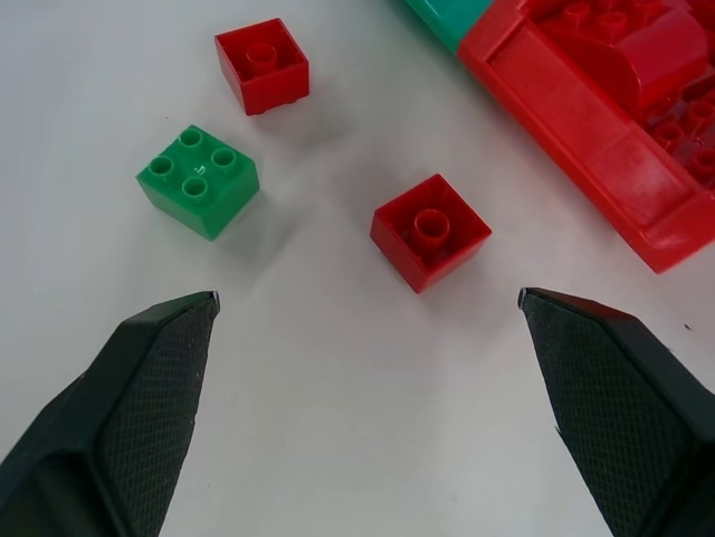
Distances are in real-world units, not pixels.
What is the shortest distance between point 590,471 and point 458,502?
0.297 ft

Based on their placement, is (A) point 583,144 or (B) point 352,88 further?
(B) point 352,88

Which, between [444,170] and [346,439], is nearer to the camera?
[346,439]

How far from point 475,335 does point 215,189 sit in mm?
114

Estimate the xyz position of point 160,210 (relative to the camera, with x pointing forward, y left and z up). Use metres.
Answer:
(0.179, 0.078, 0.023)

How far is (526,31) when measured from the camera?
0.17 m

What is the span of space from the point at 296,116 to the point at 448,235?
92 mm

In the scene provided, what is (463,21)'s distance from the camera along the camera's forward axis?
186 mm

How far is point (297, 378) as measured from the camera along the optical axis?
6.31 inches

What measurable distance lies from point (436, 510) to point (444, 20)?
194mm

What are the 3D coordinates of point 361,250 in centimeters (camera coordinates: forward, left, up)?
(18.0, -0.4, 0.7)

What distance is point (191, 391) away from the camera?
0.09 metres

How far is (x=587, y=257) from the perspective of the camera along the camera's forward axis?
0.623ft

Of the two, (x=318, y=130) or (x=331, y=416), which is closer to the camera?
(x=331, y=416)

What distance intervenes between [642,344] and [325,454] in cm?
11.2

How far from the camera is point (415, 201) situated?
0.17 meters

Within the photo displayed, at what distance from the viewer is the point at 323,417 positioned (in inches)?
6.18

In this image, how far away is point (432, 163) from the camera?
197 mm

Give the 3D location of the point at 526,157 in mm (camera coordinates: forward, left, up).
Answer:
(204, -81, 51)

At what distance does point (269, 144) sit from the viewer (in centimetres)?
19.6

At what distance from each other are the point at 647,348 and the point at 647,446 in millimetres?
15
